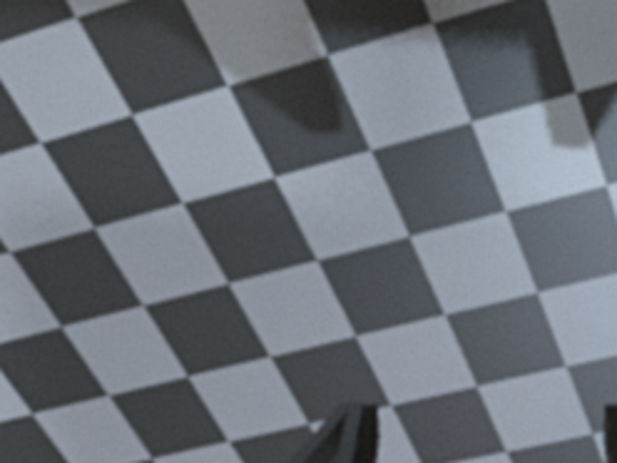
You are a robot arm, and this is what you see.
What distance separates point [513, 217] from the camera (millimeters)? ~151 millimetres
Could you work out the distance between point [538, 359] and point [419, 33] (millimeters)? ~54 millimetres
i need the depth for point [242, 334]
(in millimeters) ~172 millimetres
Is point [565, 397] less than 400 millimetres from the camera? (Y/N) Y
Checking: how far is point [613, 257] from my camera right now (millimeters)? ~151 millimetres
